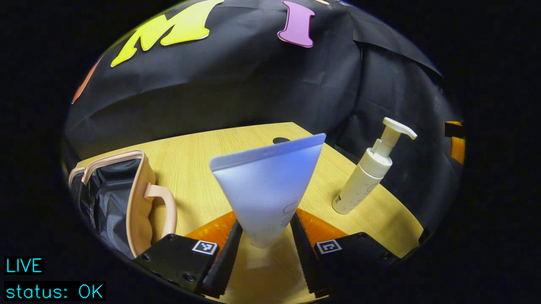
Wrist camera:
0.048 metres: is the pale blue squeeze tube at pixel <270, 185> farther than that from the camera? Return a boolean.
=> True
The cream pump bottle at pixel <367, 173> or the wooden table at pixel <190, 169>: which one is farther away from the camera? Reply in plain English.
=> The wooden table is more distant.
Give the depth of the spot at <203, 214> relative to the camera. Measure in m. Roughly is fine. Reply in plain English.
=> That's 0.17 metres.
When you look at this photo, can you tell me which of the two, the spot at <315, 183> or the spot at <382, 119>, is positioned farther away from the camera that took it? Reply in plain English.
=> The spot at <382, 119> is the farther one.
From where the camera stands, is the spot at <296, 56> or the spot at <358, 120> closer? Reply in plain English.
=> The spot at <296, 56> sits closer.
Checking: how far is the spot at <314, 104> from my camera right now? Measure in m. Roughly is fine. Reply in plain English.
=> Somewhere near 0.51 metres.
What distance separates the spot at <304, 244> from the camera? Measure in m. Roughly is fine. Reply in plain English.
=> The depth is 0.07 metres.
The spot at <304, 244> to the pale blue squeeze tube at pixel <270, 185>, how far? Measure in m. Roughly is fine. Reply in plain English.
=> That's roughly 0.06 metres.
